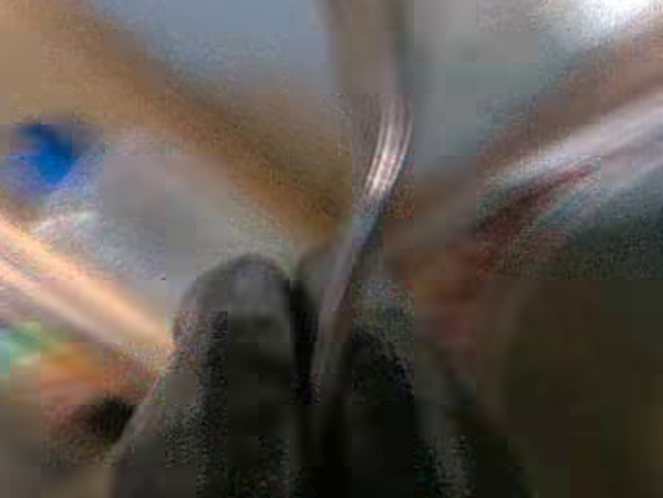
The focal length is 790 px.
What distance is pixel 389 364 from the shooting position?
0.226 ft

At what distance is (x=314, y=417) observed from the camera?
0.220ft

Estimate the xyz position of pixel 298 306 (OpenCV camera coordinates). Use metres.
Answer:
(-0.003, 0.006, 0.077)

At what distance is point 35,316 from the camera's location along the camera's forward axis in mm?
351

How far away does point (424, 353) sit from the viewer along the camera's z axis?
0.234 feet

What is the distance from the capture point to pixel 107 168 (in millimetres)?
299

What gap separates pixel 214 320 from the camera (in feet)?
0.245

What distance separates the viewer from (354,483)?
0.061 m

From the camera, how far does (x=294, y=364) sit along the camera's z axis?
70mm

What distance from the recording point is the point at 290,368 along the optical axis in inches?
2.70

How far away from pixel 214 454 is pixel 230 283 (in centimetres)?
2.6

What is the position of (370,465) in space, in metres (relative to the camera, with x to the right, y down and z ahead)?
(0.003, 0.017, 0.062)

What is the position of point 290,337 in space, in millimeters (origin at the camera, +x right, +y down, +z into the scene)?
(-4, 8, 72)
